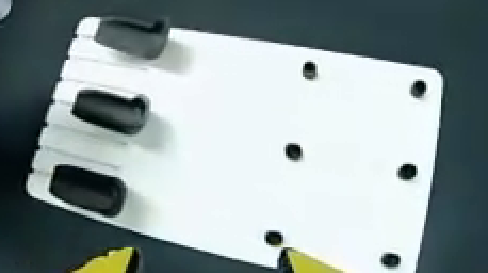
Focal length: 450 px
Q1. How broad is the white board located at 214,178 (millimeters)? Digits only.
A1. 157

